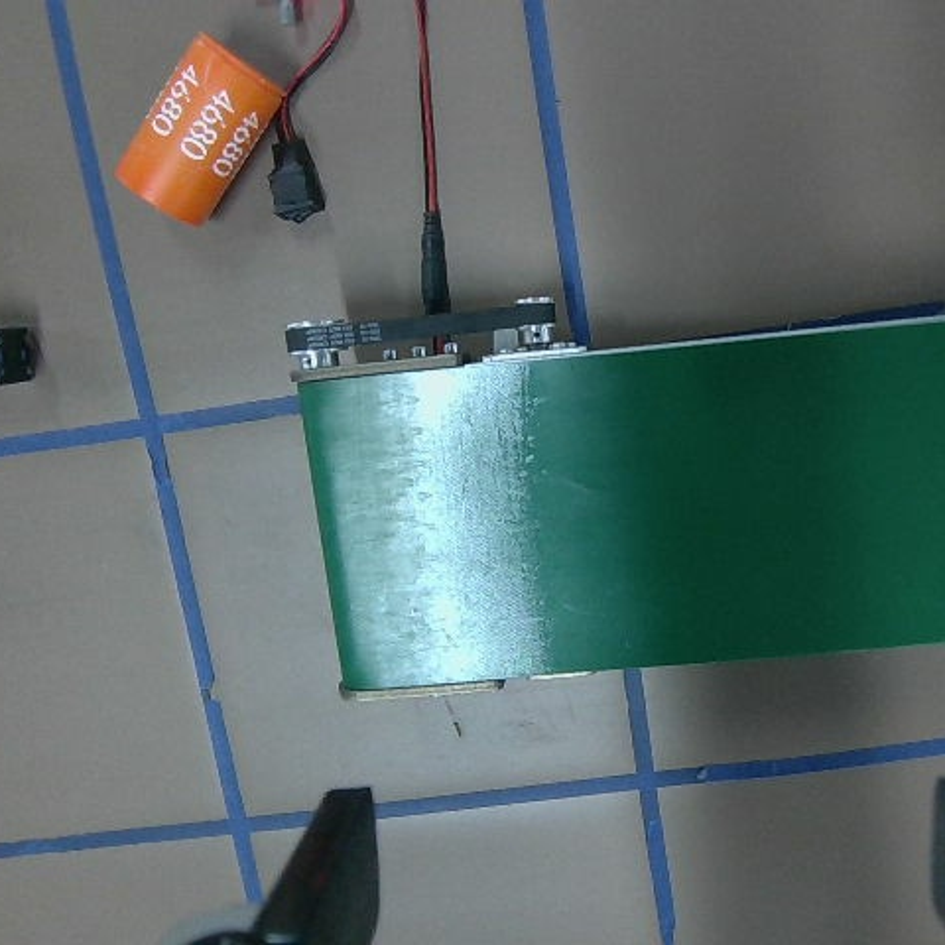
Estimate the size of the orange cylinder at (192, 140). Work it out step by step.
Actual size ~ 7.9 cm
Opposite edges: (153, 203), (243, 62)
Size in pixels = sqrt((243 - 153)**2 + (203 - 62)**2) = 167 px
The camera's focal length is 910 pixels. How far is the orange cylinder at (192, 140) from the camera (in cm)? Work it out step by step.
Distance from the camera = focal length * actual size / size in pixels = 910 * 7.9 / 167 = 43.0 cm
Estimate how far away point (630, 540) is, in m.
0.421
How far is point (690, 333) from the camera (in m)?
0.477
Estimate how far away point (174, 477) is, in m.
0.503
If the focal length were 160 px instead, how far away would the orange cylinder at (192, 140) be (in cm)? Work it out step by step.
Distance from the camera = focal length * actual size / size in pixels = 160 * 7.9 / 167 = 7.6 cm
